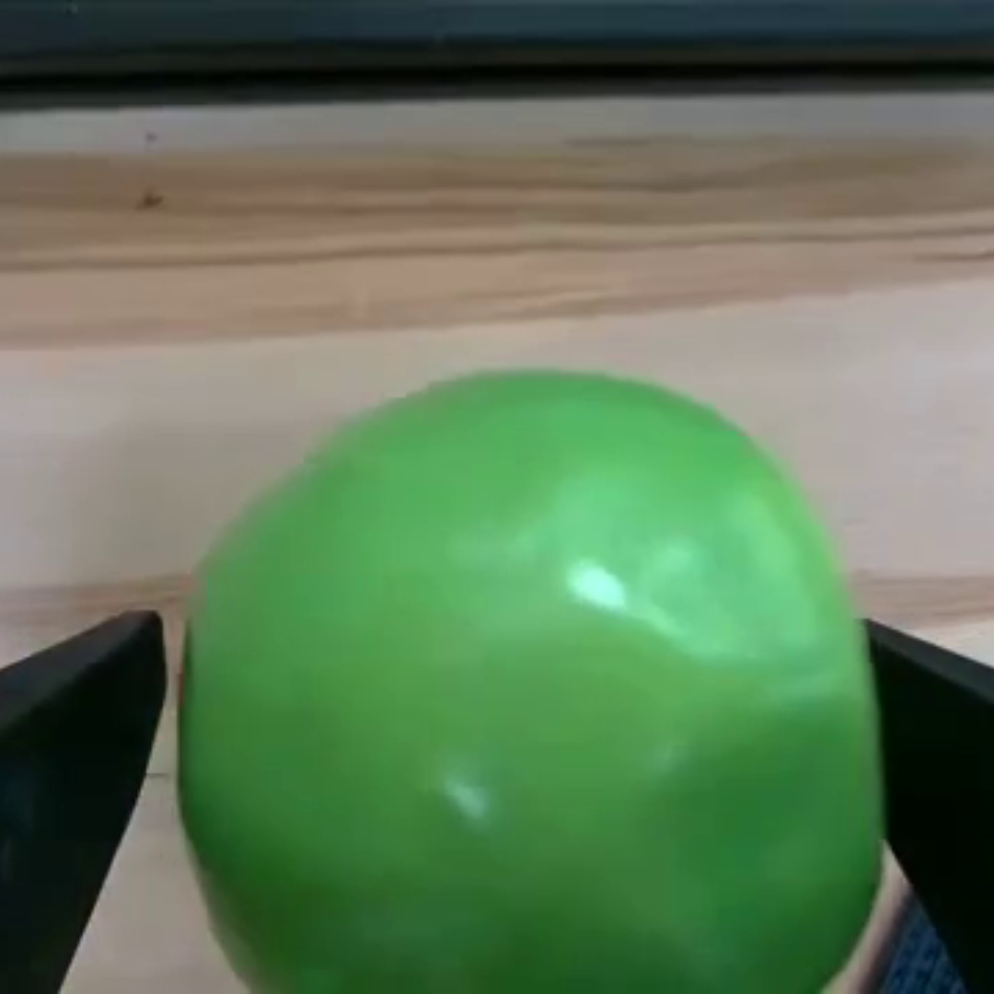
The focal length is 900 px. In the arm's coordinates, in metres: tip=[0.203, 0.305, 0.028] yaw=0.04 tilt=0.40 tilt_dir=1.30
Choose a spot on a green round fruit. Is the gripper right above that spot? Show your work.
Green round fruit: pixel (525, 694)
Spot straight below the gripper: (516, 659)
Error right in the image ~ -0.006 m
Error up in the image ~ 0.002 m
Image right, in the arm's axes = (cos(yaw), sin(yaw)) = (cos(0.04), sin(0.04)) = (0.999, 0.040)
Image up, in the arm's axes = (-sin(yaw), cos(yaw)) = (-0.040, 0.999)
Move = error right * image right + error up * image up = -0.006 * (0.999, 0.040) + 0.002 * (-0.040, 0.999) = (-0.006, 0.002) m
Target = tip + move = (0.203, 0.305) + (-0.006, 0.002) = (0.197, 0.307) m
Length of the move = sqrt((-0.006)**2 + 0.002**2) = 0.006 m
Lined up (within 0.02 m)? 0.006 < 0.02, so yes
